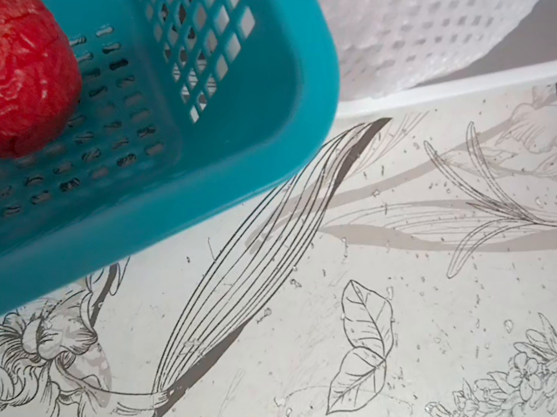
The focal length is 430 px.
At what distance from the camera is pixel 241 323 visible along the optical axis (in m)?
0.220

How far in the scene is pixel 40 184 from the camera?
8.01 inches

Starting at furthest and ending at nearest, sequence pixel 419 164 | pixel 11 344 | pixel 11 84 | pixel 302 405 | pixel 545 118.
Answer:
pixel 545 118, pixel 419 164, pixel 302 405, pixel 11 344, pixel 11 84

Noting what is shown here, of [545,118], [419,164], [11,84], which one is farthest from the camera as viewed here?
[545,118]

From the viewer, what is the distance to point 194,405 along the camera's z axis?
20.8 centimetres

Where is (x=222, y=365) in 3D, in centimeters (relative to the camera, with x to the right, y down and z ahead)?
(-3.0, 7.5, 21.5)

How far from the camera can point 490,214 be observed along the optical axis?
0.263 m

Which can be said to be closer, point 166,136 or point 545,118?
point 166,136

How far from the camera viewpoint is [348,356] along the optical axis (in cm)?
23.1

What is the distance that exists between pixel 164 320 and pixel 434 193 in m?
0.162

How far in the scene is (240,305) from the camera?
0.727 ft

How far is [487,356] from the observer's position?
249 millimetres

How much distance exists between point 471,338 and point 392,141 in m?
0.110

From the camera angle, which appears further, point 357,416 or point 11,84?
point 357,416

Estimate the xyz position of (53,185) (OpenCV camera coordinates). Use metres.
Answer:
(-0.113, -0.011, 0.205)

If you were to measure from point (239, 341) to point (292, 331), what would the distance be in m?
0.029

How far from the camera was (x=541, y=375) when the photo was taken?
0.838ft

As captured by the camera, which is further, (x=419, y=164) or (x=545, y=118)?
(x=545, y=118)

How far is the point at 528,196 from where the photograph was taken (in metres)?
0.270

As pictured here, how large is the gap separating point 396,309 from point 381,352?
0.023 meters

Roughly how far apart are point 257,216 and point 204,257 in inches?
1.37

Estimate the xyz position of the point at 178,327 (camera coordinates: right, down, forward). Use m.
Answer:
(-0.052, 0.057, 0.212)

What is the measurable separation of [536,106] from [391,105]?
0.474ft
